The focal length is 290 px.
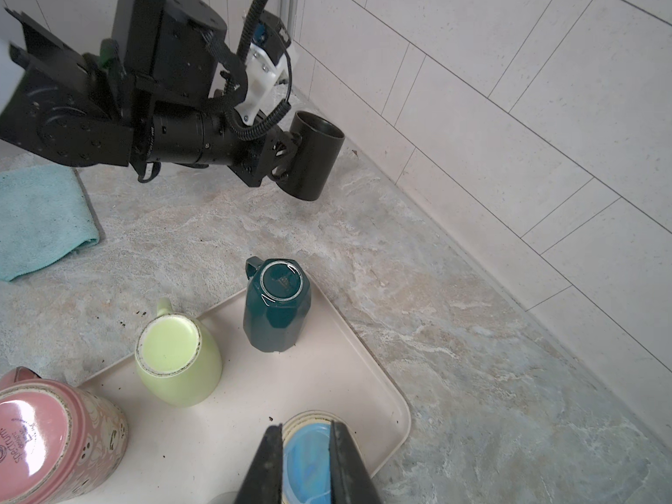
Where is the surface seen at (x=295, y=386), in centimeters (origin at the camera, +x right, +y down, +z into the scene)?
(-5.4, 16.3, 36.1)

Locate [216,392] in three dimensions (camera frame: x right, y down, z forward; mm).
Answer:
(-146, 160, 332)

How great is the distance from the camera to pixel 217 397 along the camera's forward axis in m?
0.330

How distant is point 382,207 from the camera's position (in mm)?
582

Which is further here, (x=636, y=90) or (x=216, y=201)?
(x=216, y=201)

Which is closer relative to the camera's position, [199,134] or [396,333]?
[199,134]

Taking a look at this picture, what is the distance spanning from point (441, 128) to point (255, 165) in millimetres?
365

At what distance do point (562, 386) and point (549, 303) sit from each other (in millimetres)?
126

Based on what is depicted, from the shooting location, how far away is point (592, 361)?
51.4 centimetres

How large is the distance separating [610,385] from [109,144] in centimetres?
73.6

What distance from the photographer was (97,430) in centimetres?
21.5

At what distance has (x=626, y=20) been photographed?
36.5cm

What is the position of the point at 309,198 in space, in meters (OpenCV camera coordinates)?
(-0.046, -0.076, 0.467)

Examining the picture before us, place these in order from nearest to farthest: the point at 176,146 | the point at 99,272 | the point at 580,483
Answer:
the point at 176,146, the point at 99,272, the point at 580,483

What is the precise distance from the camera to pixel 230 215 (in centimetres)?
48.0

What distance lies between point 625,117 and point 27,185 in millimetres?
793

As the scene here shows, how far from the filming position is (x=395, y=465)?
1.137ft

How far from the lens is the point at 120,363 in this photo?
12.27 inches

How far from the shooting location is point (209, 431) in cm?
30.9

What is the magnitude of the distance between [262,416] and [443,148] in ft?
1.649

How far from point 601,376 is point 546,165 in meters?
0.335

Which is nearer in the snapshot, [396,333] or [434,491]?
[434,491]

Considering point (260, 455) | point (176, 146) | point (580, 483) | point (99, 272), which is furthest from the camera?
point (580, 483)
